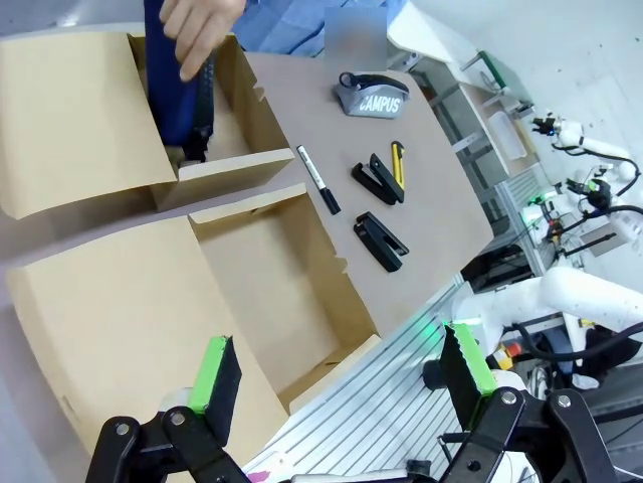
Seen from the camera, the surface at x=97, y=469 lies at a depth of 2.7 in.
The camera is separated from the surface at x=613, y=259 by 92.9 in.
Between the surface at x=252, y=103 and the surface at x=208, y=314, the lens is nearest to the surface at x=208, y=314.
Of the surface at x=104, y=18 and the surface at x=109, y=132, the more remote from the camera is the surface at x=104, y=18.
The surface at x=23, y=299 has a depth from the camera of 8.3 in.
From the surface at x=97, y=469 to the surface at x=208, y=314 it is 10.9 in.
